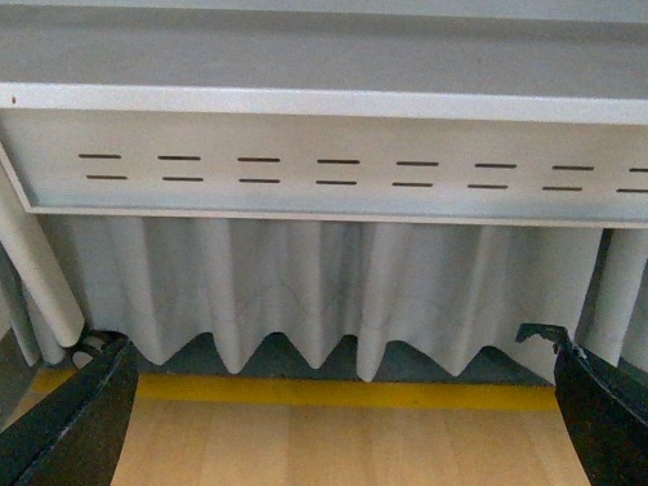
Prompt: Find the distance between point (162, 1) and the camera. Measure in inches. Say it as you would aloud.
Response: Twenty-two inches.

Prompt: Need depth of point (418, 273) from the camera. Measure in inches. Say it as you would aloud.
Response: Thirty-one inches.

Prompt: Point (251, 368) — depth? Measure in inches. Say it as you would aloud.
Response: Thirty-three inches.

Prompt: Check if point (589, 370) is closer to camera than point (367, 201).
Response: Yep.

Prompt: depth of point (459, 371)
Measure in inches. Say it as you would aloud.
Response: Thirty-two inches.

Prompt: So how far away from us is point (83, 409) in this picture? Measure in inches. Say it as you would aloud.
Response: Three inches.

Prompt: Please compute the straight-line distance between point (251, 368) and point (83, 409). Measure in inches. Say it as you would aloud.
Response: Thirty-one inches.

